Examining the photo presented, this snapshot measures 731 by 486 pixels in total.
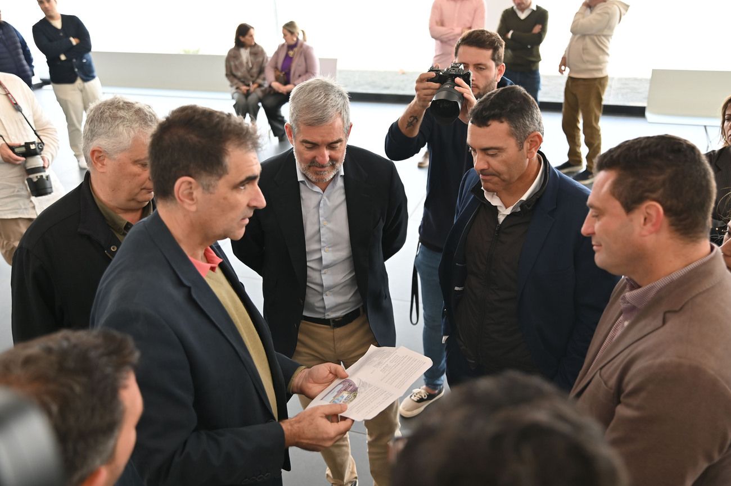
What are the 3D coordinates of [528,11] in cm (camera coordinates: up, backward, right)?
(258, -639, 182)

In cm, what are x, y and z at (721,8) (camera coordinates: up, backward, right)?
(313, -766, 475)

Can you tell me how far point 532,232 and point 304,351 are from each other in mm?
1115

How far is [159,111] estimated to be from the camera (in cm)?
873

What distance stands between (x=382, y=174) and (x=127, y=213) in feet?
3.34

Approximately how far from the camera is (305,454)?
9.51 ft

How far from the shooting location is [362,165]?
7.95ft

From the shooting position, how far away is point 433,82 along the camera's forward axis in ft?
8.97

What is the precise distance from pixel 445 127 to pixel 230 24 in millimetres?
8250

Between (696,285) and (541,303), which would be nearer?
(696,285)

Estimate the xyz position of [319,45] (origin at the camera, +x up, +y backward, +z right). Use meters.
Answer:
(3.34, -9.70, -0.78)

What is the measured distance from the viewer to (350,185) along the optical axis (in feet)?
7.73

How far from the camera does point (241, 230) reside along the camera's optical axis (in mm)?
1626

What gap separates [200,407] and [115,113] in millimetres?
1081

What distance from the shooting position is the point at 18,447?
60 cm

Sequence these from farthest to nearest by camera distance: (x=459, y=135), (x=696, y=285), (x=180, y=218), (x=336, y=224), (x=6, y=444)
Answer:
1. (x=459, y=135)
2. (x=336, y=224)
3. (x=180, y=218)
4. (x=696, y=285)
5. (x=6, y=444)

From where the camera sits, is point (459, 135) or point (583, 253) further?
point (459, 135)

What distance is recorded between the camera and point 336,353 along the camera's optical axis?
2490 mm

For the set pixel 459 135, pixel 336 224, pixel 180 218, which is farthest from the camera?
pixel 459 135

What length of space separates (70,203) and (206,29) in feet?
29.7

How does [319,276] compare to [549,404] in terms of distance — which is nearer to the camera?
[549,404]

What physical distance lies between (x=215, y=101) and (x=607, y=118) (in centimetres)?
599

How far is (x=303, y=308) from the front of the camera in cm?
243
